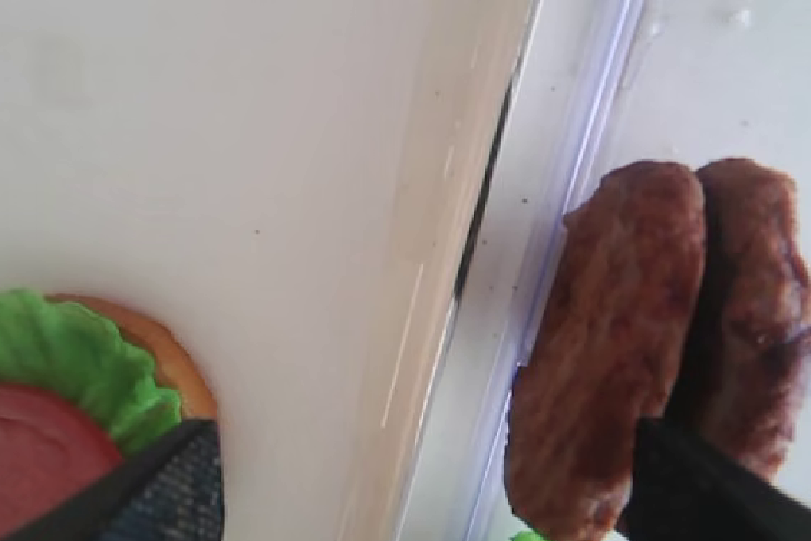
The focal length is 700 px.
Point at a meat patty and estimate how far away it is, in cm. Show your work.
Position in the image: (600, 372)
Opposite edges: (547, 537), (661, 163)
Apparent span = √((661 − 547)² + (537 − 163)²) = 391 px
Physical span ≈ 8.0 cm
Distance = focal length × physical span ÷ apparent span = 700 × 8.0 ÷ 391 = 14.3 cm
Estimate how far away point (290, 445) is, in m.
0.234
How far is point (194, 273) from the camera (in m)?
0.218
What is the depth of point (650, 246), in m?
0.130
